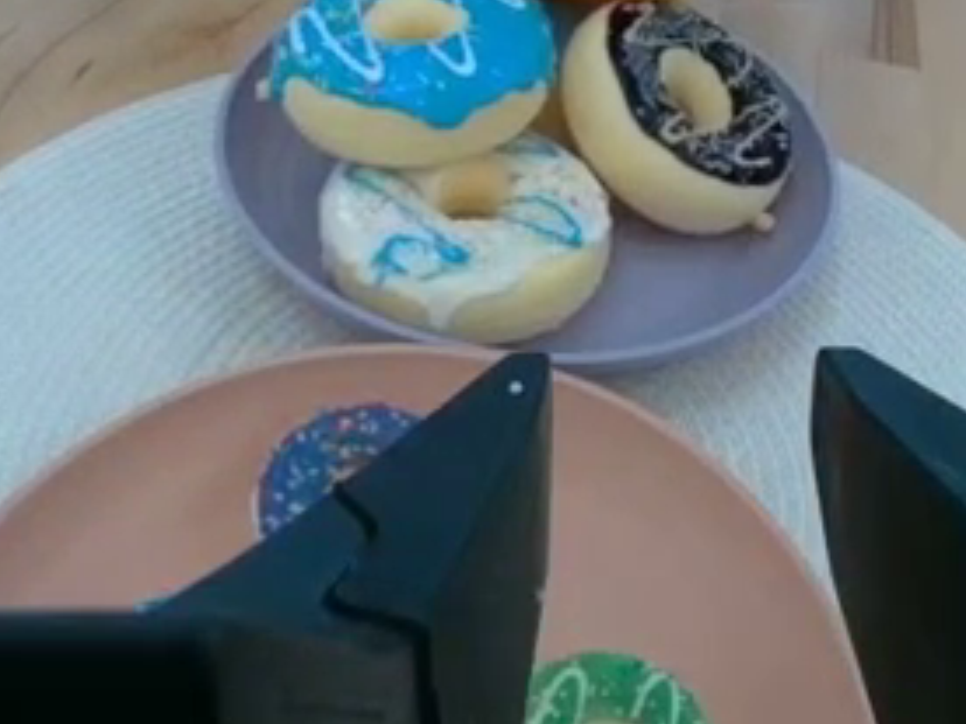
**Measure the small white donut at (467, 246) for me, longest side. (Unit: millimeters) Format: JSON**
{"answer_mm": 79}

**Depth reading at the small blue donut at (344, 438)? (Unit: millimeters) Format: JSON**
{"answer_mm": 274}

